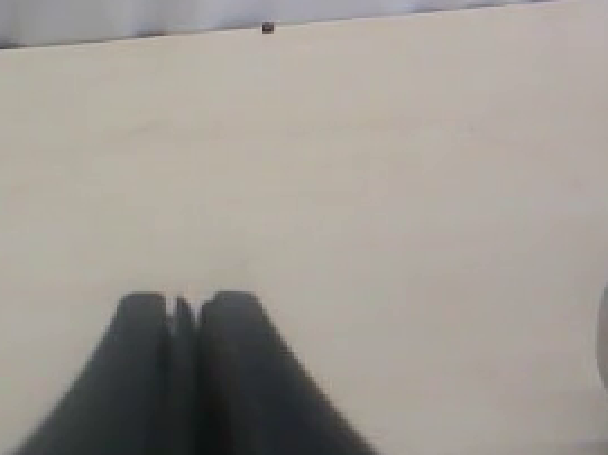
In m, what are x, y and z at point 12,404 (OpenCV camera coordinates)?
(-0.107, 0.065, 0.405)

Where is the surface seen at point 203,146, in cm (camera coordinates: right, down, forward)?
(-5.1, -4.1, 55.6)

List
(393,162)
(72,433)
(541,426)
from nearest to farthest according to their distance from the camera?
(72,433) → (541,426) → (393,162)

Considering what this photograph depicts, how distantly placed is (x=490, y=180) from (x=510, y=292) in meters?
0.084

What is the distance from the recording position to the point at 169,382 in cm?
9.5

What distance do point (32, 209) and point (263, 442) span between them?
44.5 cm

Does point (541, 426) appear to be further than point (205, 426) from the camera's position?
Yes

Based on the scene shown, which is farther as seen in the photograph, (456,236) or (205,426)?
(456,236)

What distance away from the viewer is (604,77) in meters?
0.614

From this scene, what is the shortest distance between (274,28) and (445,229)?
232 millimetres

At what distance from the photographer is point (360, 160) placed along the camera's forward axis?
0.544m

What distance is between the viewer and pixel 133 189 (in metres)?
0.526

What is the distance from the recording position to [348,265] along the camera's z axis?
0.474 m

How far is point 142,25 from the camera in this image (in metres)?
0.663

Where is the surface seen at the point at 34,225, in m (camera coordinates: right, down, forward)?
(-0.124, -0.001, 0.502)

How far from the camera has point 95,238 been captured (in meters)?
0.491

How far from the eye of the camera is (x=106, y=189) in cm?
52.6

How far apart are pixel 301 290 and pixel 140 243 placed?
0.258 ft

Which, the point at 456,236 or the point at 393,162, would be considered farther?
the point at 393,162

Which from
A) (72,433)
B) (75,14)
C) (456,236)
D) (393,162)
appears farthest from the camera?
(75,14)

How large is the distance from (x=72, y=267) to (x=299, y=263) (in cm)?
9.8

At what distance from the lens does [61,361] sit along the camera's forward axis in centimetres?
42.5

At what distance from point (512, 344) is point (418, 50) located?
25.8cm
